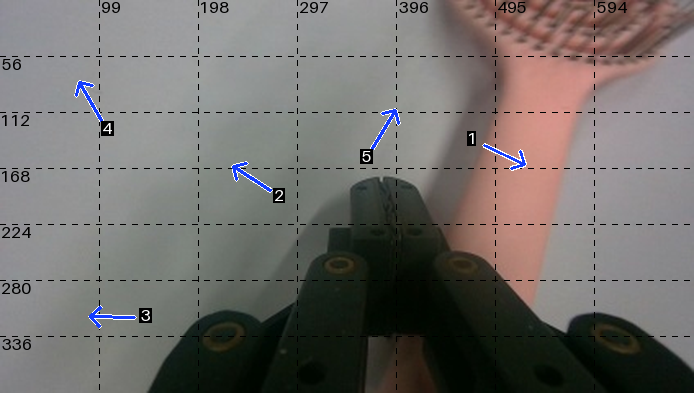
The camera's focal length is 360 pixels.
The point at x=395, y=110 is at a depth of 12 centimeters.
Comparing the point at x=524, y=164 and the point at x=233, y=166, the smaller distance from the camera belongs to the point at x=524, y=164.
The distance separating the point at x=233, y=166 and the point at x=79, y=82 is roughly 7 centimeters.
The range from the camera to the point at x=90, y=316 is 11 centimeters.
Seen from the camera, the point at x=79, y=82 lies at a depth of 13 centimeters.
